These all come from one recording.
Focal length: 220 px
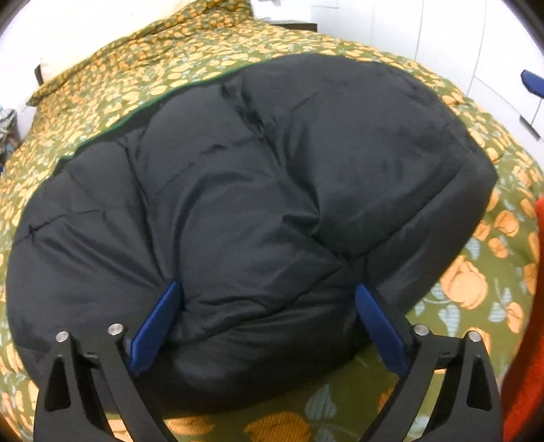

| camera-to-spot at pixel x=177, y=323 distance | 9 centimeters. |
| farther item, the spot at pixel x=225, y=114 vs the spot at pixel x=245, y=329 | The spot at pixel x=225, y=114. |
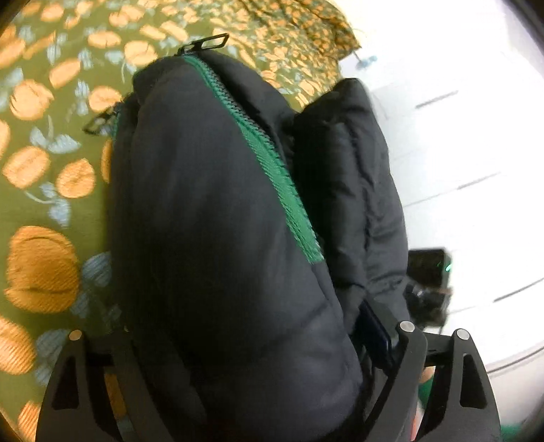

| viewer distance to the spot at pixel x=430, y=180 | 118 centimeters. |
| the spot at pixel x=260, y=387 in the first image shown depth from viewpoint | 9 centimeters. |
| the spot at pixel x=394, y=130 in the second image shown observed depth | 142 centimeters. |
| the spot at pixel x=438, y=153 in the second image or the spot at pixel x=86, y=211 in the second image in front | The spot at pixel x=86, y=211 in the second image. |
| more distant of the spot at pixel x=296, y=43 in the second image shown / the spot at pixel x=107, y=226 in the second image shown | The spot at pixel x=296, y=43 in the second image shown. |
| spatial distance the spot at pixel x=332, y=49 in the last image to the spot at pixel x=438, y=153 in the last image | 99 centimeters. |
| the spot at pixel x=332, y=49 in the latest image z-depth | 96 centimeters. |
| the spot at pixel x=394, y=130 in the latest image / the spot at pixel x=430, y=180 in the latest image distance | 51 centimeters. |
